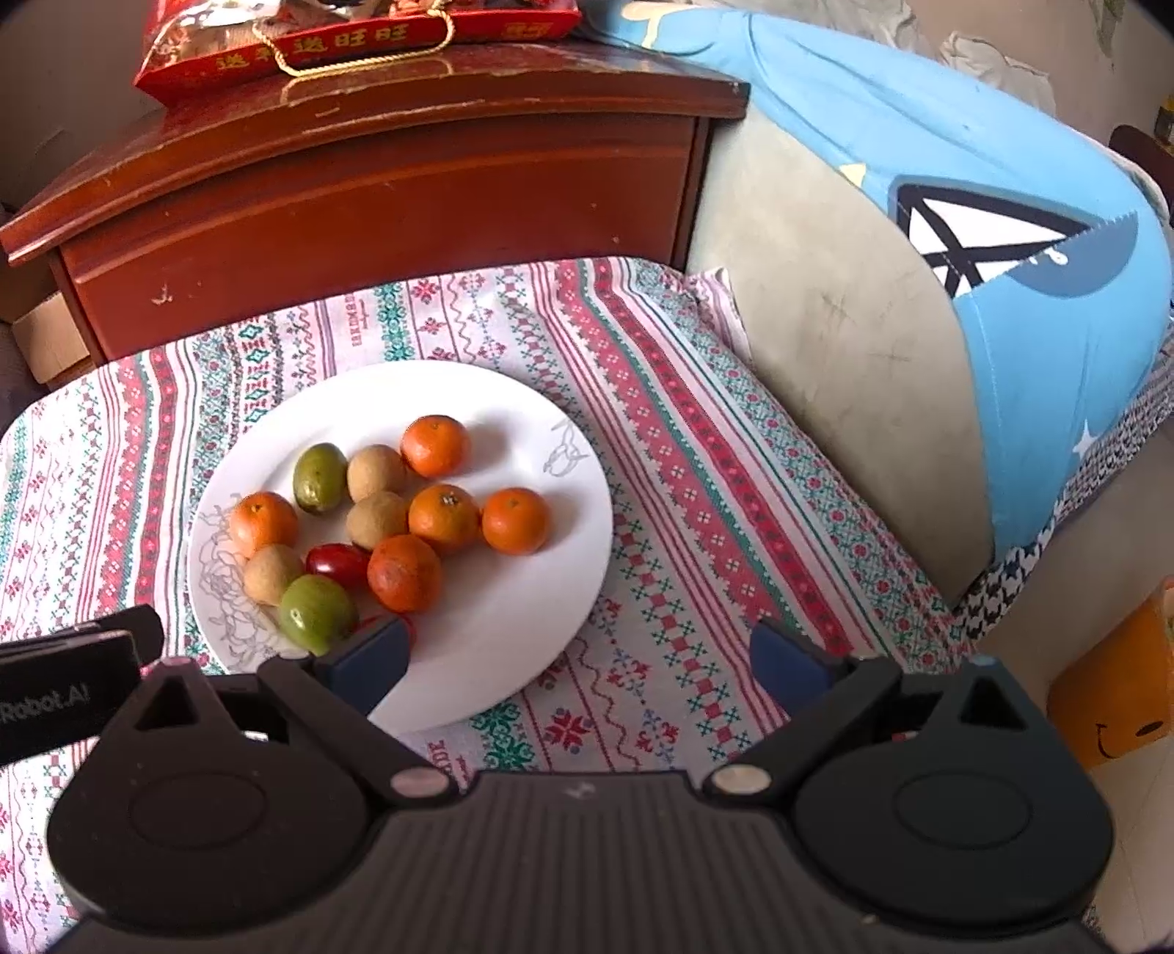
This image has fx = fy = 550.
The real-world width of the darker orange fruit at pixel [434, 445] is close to 3.1 cm.
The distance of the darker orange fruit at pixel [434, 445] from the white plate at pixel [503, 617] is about 8.6 cm.
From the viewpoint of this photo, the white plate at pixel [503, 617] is 22.1 cm away.
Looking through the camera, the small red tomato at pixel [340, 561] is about 21.3 cm away.
